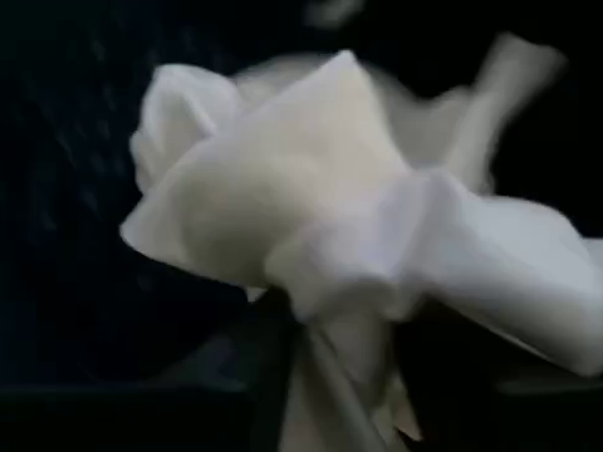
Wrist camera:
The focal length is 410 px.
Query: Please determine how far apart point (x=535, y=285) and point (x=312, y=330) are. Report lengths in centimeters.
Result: 4.6 centimeters.
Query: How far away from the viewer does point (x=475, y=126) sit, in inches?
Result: 6.3 inches.
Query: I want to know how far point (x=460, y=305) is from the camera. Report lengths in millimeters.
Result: 81 millimeters.
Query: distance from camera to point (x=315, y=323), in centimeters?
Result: 9.0 centimeters.
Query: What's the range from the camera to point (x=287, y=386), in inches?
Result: 3.7 inches.
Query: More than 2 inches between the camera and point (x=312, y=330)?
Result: Yes.
